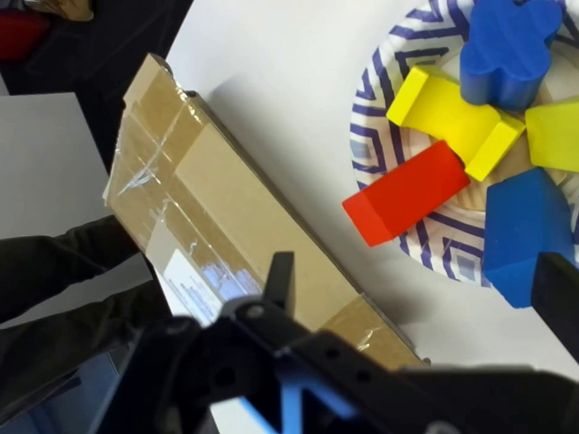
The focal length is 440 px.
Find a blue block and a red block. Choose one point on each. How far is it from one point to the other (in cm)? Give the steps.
Blue block: at (528, 231), depth ≈ 19.3 cm
Red block: at (418, 185), depth ≈ 22.5 cm
Offset in the image plane ≈ 4.7 cm
Depth offset = 22.5 - 19.3 = 3.2 cm
Distance = √(offset in the image plane² + depth offset²) = √(4.7² + 3.2²) = 5.7 cm
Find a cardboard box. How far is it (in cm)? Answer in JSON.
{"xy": [203, 211], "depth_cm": 28.9}
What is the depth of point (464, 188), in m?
0.25
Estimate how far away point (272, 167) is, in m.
0.33
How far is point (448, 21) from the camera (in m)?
0.21
